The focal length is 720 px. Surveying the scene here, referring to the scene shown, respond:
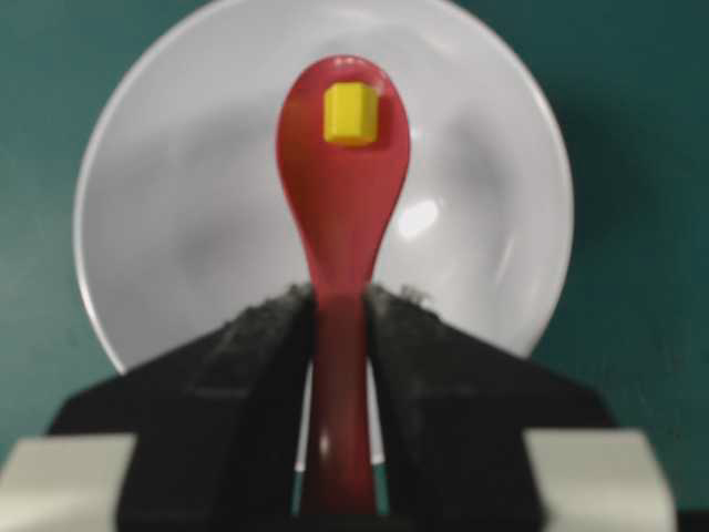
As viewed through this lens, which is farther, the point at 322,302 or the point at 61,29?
the point at 61,29

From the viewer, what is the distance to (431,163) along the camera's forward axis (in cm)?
25.6

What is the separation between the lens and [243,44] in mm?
241

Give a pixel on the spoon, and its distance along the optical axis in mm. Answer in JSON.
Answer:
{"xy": [340, 238], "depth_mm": 166}

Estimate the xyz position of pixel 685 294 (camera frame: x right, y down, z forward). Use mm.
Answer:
(121, 6, 259)

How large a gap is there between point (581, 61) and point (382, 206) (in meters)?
0.148

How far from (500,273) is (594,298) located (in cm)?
5.3

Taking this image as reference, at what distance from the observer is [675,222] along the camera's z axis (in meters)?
0.263

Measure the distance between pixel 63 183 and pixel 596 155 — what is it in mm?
212

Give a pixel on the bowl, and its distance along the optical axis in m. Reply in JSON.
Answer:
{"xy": [167, 188], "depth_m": 0.250}

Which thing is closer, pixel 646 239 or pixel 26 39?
pixel 646 239

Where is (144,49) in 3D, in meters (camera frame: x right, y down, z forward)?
(-0.086, -0.095, 0.300)

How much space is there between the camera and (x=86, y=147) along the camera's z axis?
0.297m

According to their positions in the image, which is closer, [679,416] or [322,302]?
[322,302]

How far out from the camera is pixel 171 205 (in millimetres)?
252

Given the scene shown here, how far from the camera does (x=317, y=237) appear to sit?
166 millimetres

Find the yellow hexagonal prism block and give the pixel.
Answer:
(351, 112)

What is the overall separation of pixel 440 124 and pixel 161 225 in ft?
0.336

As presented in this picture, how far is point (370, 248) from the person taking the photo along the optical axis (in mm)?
166

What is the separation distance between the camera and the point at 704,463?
25.1 cm
